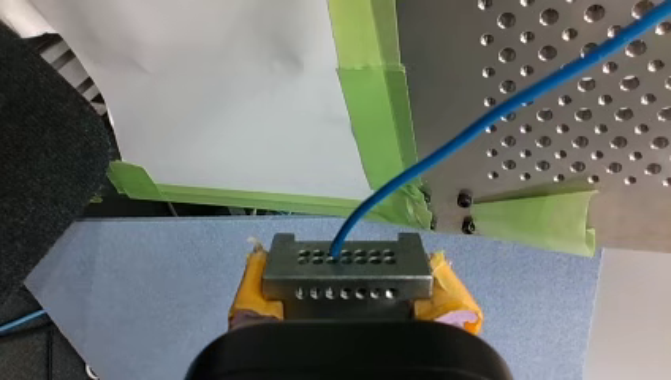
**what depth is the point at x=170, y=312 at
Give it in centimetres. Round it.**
57 centimetres

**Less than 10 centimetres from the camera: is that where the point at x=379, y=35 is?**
No

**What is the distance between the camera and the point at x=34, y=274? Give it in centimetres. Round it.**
59 centimetres

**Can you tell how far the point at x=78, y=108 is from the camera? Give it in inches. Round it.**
17 inches

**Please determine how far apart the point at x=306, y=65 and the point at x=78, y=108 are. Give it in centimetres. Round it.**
25 centimetres

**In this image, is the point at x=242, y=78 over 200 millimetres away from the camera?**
Yes

